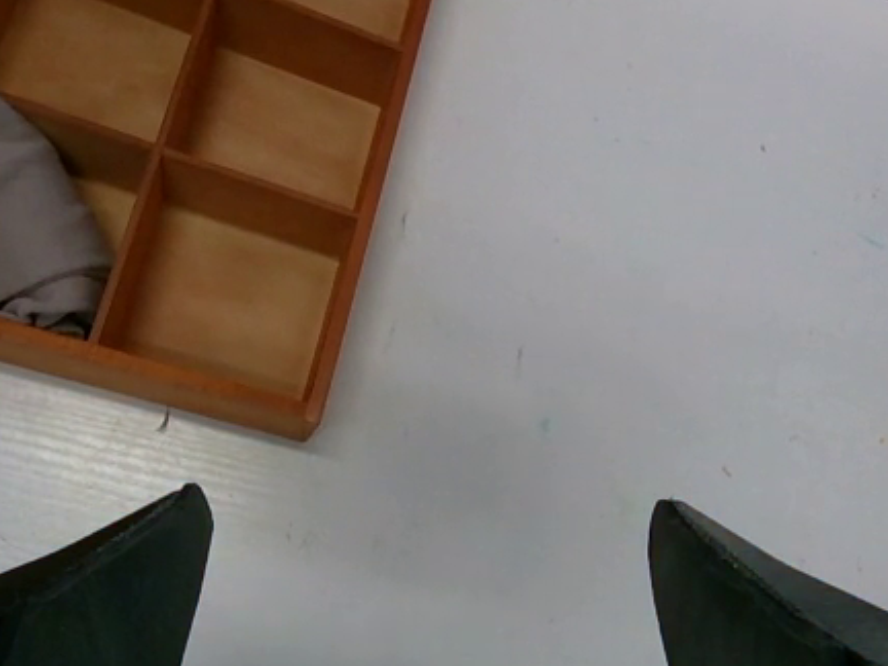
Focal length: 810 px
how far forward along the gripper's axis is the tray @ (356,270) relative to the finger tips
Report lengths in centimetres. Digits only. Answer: 17.6
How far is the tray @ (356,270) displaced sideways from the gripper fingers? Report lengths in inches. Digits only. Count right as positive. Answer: -1.5
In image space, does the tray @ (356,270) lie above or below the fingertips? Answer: above
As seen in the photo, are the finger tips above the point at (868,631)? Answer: yes
